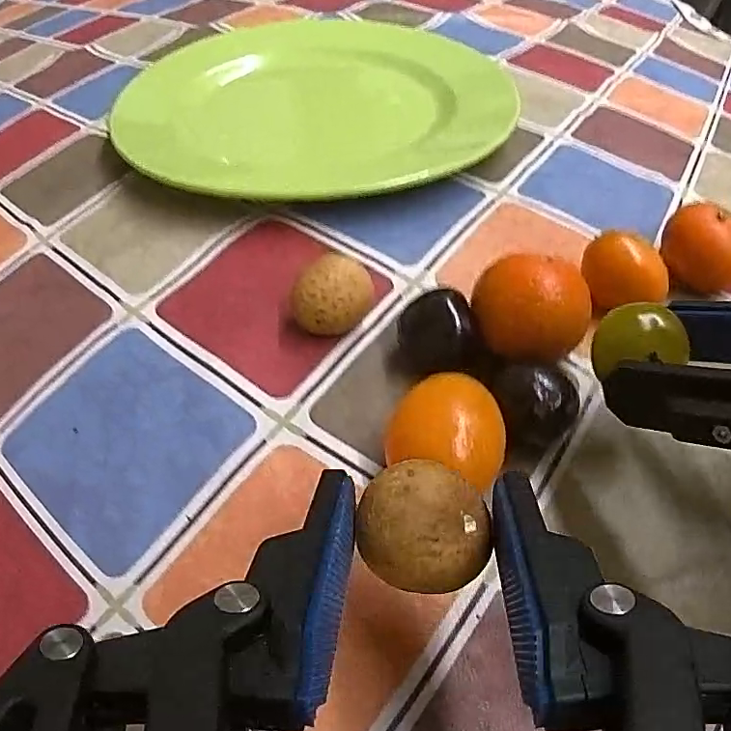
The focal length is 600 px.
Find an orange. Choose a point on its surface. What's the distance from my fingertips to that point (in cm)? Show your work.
Where the fingertips would meet: pixel (422, 492), depth ≈ 13.1 cm
Orange: pixel (448, 420), depth ≈ 15.4 cm
Forward = object depth - fingertip depth = 15.4 - 13.1 = 2.3 cm
Right of the fingertips ≈ 0.7 cm
Down from the fingertips ≈ -1.3 cm
Total distance = √(forward² + right² + down²) = √(2.3² + 0.7² + (-1.3)²) = 2.7 cm
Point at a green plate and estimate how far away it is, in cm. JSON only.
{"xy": [293, 110], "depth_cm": 30.3}
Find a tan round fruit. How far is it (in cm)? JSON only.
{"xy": [421, 524], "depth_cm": 11.1}
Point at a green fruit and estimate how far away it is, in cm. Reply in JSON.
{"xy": [635, 332], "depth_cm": 15.8}
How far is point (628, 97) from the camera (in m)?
0.370
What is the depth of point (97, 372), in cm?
18.3
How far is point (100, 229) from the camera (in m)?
0.233
